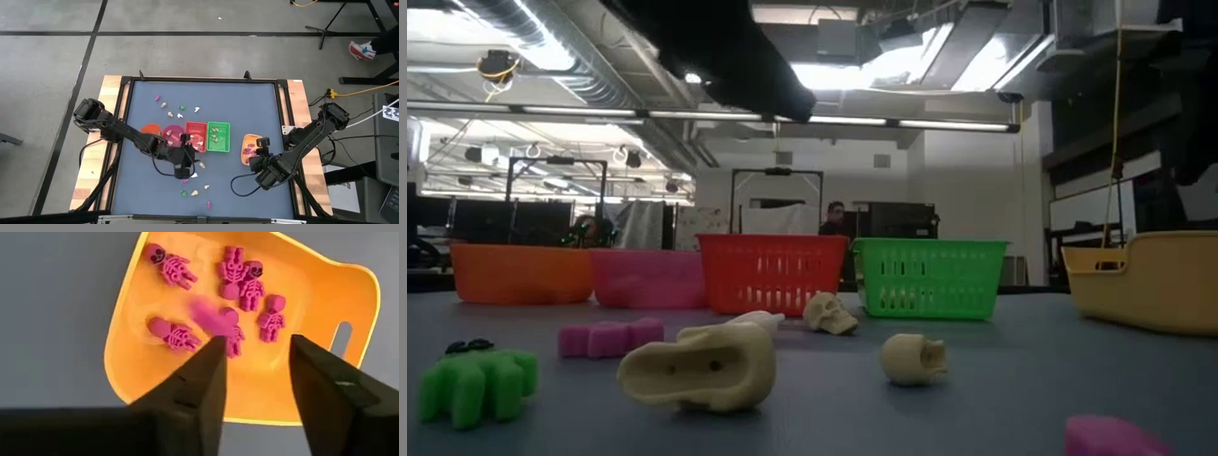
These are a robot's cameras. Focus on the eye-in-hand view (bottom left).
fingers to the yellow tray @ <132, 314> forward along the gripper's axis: 6.3 centimeters
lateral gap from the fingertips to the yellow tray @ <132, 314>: left 6.7 centimeters
